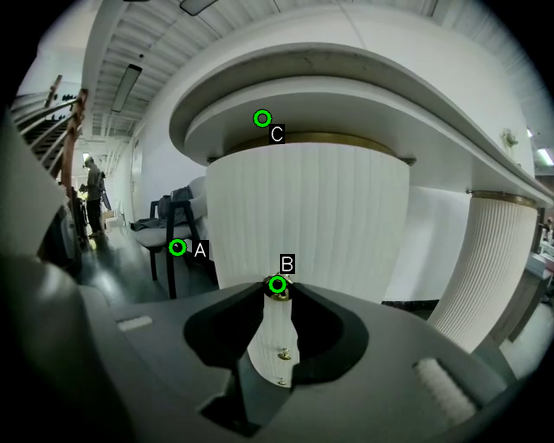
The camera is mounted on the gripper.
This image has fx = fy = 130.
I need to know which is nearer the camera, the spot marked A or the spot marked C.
the spot marked C
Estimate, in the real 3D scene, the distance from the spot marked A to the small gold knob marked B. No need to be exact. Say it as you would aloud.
sixty-three inches
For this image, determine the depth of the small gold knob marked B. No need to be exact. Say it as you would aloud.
four inches
